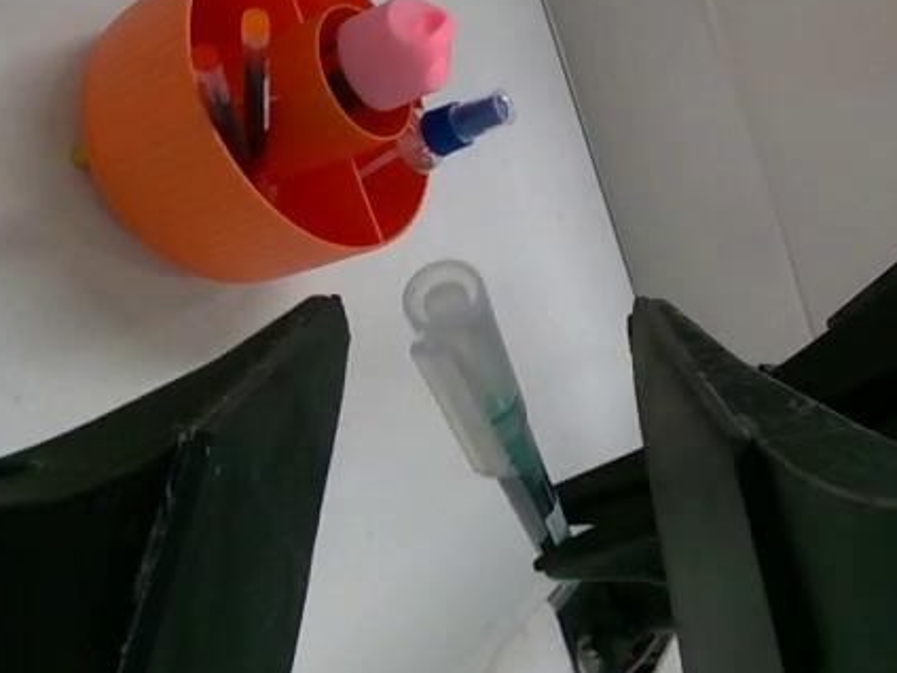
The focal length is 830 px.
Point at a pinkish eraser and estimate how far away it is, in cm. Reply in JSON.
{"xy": [394, 45], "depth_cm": 33.0}
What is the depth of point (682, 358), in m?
0.109
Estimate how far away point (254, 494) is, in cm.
9.9
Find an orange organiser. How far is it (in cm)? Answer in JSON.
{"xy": [163, 168], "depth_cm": 32.5}
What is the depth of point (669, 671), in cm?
69.2
